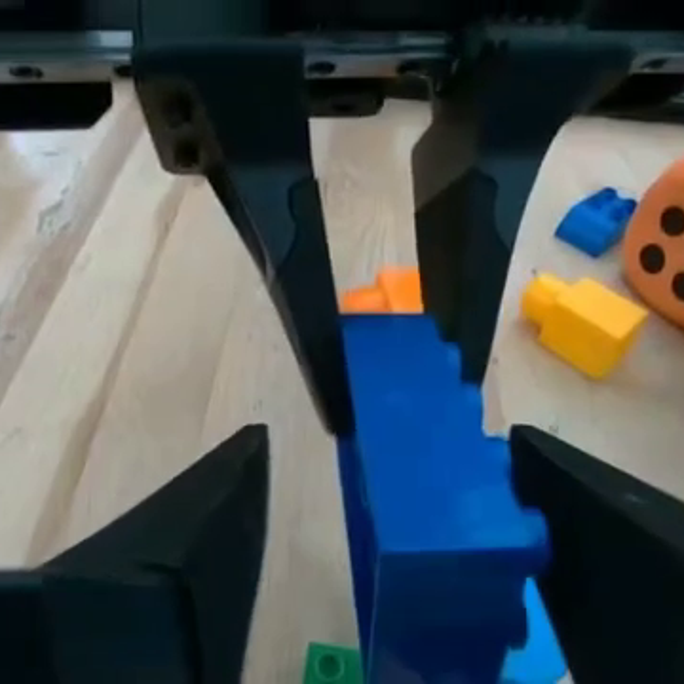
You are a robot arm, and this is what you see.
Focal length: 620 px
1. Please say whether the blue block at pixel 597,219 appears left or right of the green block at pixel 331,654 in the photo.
right
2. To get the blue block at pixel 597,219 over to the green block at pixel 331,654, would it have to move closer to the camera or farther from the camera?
closer
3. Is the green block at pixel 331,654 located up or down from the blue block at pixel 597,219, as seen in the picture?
down
